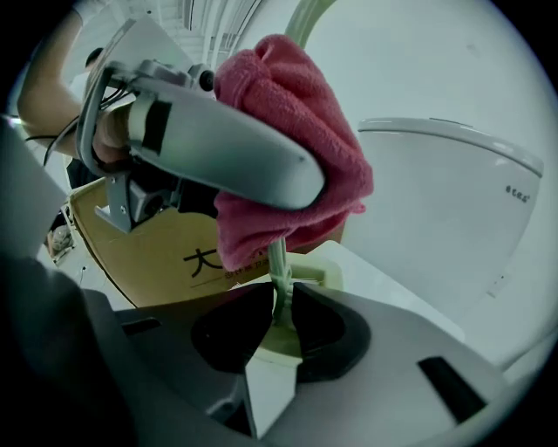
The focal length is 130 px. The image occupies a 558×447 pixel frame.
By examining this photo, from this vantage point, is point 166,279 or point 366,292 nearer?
point 366,292

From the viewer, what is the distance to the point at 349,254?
0.289 meters

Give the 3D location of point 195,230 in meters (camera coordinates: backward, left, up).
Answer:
(-0.262, 0.188, -0.025)

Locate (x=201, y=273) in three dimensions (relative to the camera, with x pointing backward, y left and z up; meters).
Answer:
(-0.298, 0.204, -0.140)

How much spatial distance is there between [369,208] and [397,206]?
0.212 ft

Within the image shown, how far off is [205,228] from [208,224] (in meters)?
0.011

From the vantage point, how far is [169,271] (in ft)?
0.828

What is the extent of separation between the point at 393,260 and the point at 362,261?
0.071m

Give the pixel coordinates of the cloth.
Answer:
[338, 155]

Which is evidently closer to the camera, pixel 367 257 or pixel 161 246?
pixel 161 246

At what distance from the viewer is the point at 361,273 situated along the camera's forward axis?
9.45 inches

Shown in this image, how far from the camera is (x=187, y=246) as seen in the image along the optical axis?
0.861 feet

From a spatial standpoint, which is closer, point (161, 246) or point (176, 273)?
point (161, 246)

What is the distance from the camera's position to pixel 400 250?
8.33 inches

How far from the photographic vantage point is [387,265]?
0.242 metres

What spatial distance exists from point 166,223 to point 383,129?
472 millimetres

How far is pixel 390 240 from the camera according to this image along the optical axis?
0.231m

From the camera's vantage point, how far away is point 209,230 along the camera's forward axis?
279 mm
